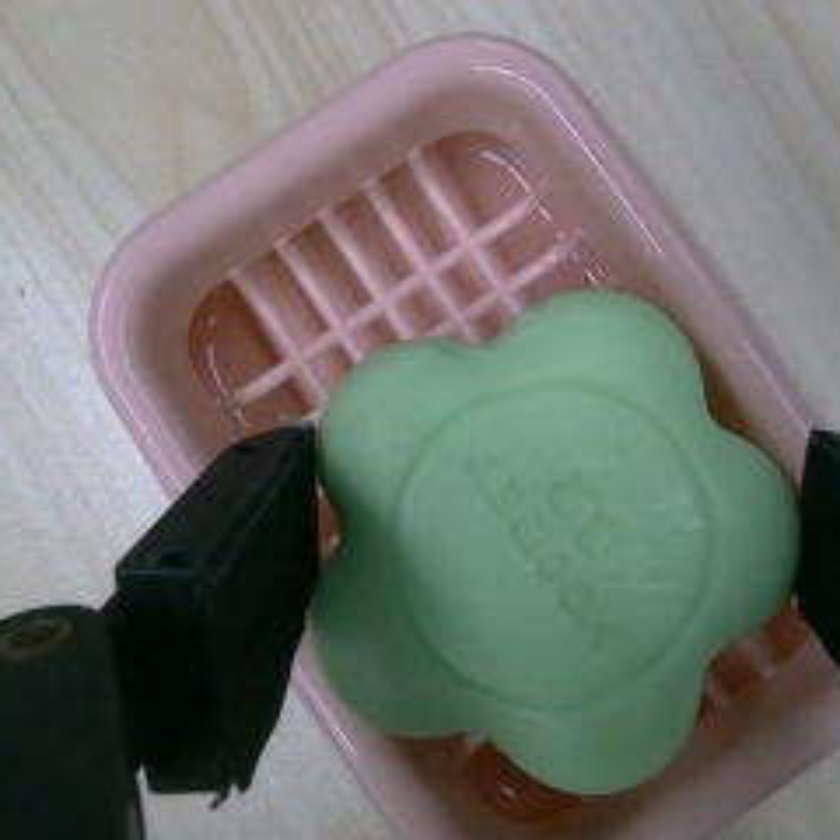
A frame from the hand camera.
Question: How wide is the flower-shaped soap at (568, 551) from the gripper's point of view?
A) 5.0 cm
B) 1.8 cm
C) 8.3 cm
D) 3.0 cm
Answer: A

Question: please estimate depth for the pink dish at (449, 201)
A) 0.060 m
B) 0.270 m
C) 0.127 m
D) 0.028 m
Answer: C

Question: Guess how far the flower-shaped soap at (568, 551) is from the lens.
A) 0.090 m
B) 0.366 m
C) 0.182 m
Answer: A

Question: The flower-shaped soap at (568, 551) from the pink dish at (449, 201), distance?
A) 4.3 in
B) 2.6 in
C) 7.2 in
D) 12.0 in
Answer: B

